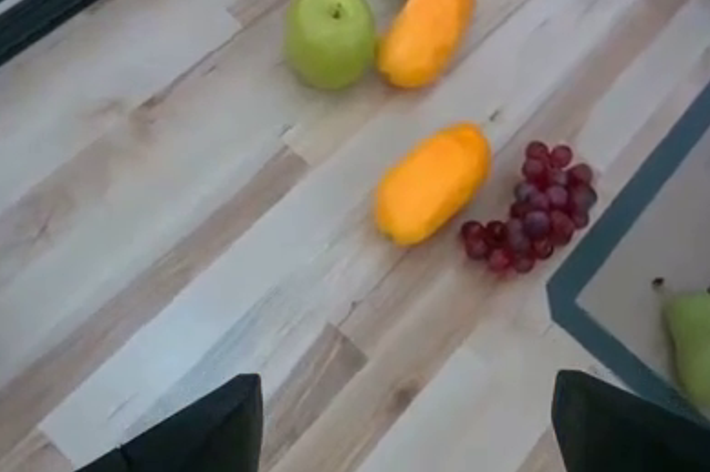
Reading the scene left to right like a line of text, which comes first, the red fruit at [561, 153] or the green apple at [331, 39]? The green apple
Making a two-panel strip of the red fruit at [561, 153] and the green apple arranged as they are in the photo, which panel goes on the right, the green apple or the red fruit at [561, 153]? The red fruit
